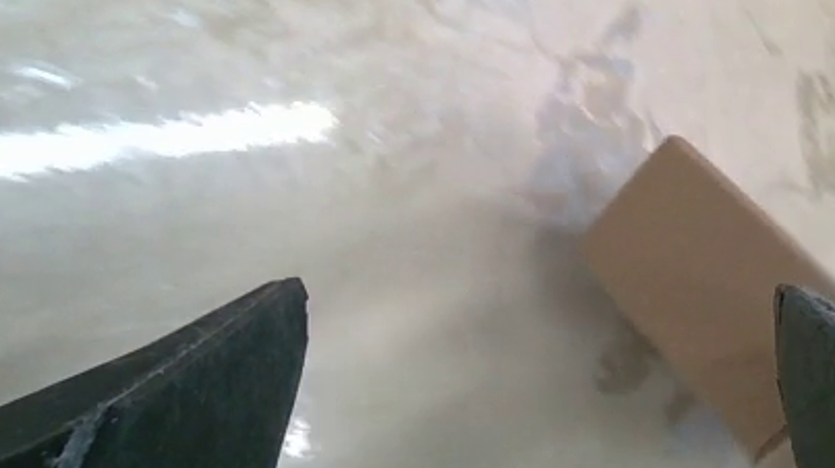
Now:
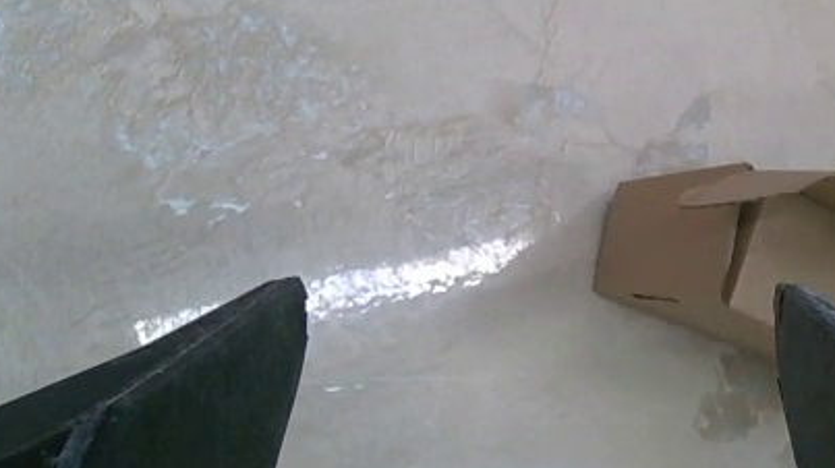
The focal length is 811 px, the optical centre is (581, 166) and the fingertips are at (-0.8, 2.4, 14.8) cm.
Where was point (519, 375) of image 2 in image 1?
[410, 315]
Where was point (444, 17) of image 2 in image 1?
out of view
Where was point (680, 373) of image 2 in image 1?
[581, 319]
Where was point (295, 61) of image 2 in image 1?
out of view
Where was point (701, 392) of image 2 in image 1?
[602, 340]
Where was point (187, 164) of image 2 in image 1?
out of view
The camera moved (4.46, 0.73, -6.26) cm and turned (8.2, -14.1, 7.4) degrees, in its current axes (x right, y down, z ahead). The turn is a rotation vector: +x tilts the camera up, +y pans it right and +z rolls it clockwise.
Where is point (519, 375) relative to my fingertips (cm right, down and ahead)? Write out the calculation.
In image 1: (410, 315)
Lens distortion: small
Corrected for the turn = (410, 315) rotated by (-8.2, 14.1, -7.4) degrees = (638, 444)
Disparity in x = 638 - 519 = 119 px
Pixels from centre = 638 - 581 = 57 px
Depth = (focal length * move right - pixels from centre * move ahead) / disparity = (811 * 4.46 - 57 * (-6.26)) / 119 = (3617.06 - (-356.82)) / 119 = 3973.88 / 119 = 33.4 cm
Right of the camera = (x - centre x) * depth / focal length = (519 - 581) * 33.4 / 811 = -2.6 cm
Down from the camera = (y - centre y) * depth / focal length = (375 - 166) * 33.4 / 811 = 8.6 cm
Offset = (right, down, depth) - fingertips = (-2.6, 8.6, 33.4) - (-0.8, 2.4, 14.8) = (-1.8, 6.2, 18.6) cm
Is that point where the fingertips would close? no
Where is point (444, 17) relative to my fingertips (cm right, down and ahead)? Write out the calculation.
In image 1: out of view, so can't triangulate
Depth by eye: about 35.9 cm
Right of the camera = (x - centre x) * depth / focal length = (444 - 581) * 35.9 / 811 = -6.1 cm
Down from the camera = (y - centre y) * depth / focal length = (17 - 166) * 35.9 / 811 = -6.6 cm
Offset = (right, down, depth) - fingertips = (-6.1, -6.6, 35.9) - (-0.8, 2.4, 14.8) = (-5.3, -9.0, 21.1) cm
Is that point where the fingertips would close? no
